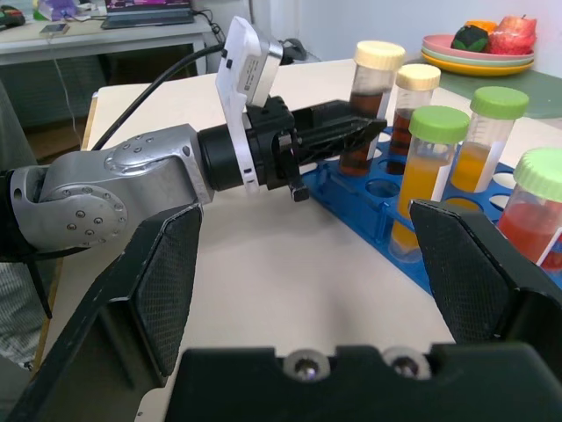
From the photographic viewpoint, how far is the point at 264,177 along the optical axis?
0.244 meters

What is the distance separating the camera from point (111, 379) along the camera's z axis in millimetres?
63

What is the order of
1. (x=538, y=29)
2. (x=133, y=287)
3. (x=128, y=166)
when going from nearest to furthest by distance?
(x=133, y=287)
(x=128, y=166)
(x=538, y=29)

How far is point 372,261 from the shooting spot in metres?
0.277

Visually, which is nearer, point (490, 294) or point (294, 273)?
point (490, 294)

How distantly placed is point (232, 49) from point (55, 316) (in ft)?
0.699

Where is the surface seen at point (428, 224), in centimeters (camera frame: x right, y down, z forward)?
(4.1, 0.4, 9.4)

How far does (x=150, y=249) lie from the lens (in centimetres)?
7.2

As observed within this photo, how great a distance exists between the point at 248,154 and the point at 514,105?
0.600ft

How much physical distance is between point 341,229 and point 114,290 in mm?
260

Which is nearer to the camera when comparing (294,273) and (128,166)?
(128,166)

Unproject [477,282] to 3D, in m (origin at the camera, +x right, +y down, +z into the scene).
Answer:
(0.041, 0.015, 0.071)

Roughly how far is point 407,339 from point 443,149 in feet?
0.405

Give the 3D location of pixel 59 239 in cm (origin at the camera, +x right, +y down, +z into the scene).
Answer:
(-13.9, 1.9, 22.0)

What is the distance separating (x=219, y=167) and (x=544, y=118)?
49.8 centimetres

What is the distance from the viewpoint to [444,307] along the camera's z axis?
0.085 m

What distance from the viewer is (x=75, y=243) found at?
22.5 centimetres

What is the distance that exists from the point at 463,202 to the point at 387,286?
88mm

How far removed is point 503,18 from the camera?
0.631 m

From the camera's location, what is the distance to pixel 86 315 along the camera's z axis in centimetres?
6.0

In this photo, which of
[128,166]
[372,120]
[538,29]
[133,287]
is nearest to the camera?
[133,287]

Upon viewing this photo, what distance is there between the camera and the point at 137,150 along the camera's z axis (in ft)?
0.729

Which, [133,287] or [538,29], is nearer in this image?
[133,287]
